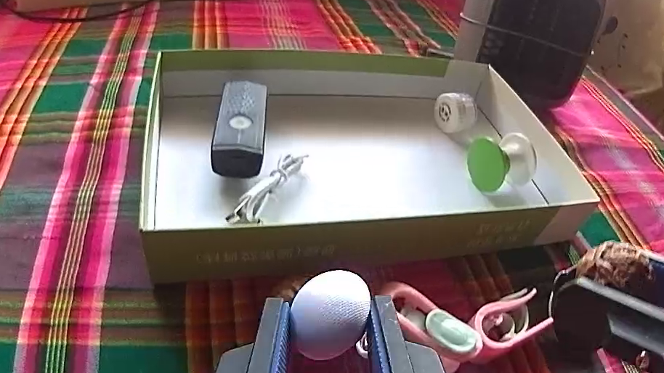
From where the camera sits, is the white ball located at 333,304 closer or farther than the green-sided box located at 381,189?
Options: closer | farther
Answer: closer
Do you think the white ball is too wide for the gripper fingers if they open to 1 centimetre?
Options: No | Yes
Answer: Yes
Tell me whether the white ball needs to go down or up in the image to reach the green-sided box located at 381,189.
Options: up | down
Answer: up
